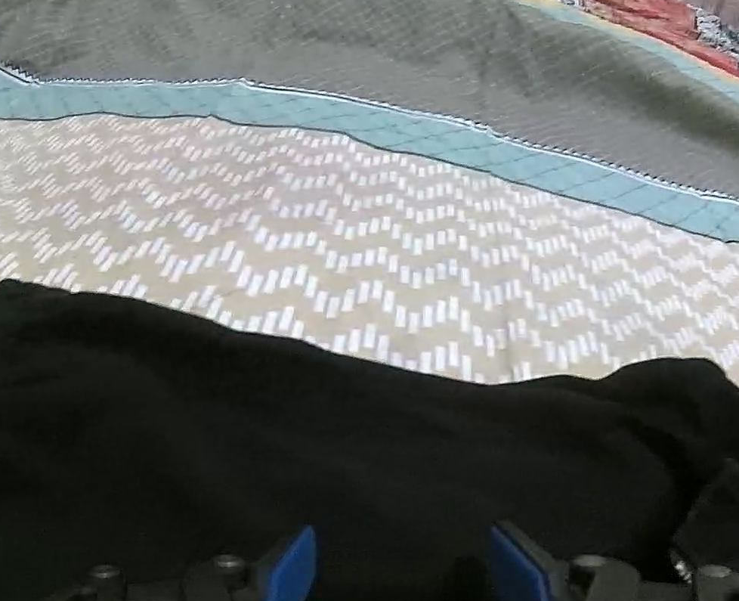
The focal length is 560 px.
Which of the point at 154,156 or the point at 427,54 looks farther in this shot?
the point at 427,54

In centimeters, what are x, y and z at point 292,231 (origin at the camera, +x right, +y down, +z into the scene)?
(-4.3, -3.9, 31.5)

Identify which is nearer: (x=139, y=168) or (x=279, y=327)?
(x=279, y=327)

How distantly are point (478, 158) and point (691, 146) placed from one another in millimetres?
311

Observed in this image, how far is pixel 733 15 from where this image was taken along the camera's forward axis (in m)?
1.101

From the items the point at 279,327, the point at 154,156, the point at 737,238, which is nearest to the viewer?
the point at 279,327

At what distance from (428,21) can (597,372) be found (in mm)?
459

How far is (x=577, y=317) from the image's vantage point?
0.308 m

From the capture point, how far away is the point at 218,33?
1.830 ft

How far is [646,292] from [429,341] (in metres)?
0.176

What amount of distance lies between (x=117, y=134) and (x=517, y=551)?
0.412m

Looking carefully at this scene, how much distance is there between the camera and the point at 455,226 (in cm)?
35.1

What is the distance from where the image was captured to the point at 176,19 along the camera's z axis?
1.814 ft

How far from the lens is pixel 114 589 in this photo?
0.263ft

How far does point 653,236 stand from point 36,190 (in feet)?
1.480

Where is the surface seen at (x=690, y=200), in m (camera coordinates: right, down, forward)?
(0.301, -0.108, 0.472)

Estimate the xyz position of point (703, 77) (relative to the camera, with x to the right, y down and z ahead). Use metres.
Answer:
(0.405, -0.302, 0.581)

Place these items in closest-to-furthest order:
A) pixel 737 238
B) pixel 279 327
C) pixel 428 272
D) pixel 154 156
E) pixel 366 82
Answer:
pixel 279 327
pixel 428 272
pixel 154 156
pixel 737 238
pixel 366 82

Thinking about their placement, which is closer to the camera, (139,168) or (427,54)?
(139,168)

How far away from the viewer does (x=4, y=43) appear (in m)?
0.490

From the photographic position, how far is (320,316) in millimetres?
268

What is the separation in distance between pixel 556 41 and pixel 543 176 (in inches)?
8.89

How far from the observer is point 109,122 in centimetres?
41.6
